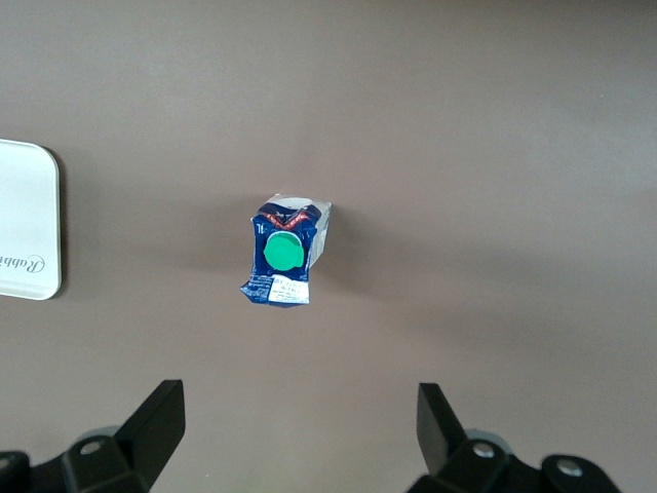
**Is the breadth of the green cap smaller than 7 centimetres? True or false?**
true

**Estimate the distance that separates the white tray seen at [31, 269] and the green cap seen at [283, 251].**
About 46.5 centimetres, straight-line.

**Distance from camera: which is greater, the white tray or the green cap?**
The white tray, by depth.

